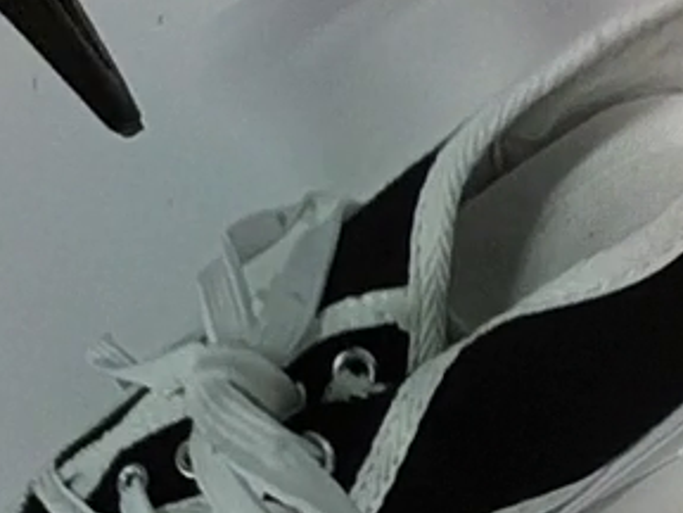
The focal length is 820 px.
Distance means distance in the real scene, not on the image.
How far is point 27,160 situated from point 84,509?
17.4cm

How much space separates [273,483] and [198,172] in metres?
0.156

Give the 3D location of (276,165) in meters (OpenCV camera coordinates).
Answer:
(-0.020, -0.028, 0.249)

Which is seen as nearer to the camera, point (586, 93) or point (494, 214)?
point (586, 93)

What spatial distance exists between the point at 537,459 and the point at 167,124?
195 mm

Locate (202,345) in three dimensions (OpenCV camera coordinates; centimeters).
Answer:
(-2.4, 1.5, 14.0)

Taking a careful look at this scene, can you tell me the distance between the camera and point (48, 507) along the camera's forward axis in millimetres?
168

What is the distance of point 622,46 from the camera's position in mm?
133

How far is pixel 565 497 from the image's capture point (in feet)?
0.415

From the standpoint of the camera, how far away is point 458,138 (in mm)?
141

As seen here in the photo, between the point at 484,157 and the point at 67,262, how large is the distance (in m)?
0.162

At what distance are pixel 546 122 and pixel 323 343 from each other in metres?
0.061

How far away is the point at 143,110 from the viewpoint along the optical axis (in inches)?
11.22

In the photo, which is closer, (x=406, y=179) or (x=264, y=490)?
(x=264, y=490)

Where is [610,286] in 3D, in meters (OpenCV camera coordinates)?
(0.039, 0.004, 0.113)

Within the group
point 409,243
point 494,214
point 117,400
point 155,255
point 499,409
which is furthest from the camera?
point 155,255

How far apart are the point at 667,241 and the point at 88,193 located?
0.695ft

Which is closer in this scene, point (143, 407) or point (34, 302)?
point (143, 407)

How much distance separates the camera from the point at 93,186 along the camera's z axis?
275mm

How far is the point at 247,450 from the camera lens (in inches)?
4.88

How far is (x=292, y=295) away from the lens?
146mm

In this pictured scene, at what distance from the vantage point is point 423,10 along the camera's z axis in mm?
260

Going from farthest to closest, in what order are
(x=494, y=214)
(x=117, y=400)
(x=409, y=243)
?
(x=117, y=400), (x=494, y=214), (x=409, y=243)
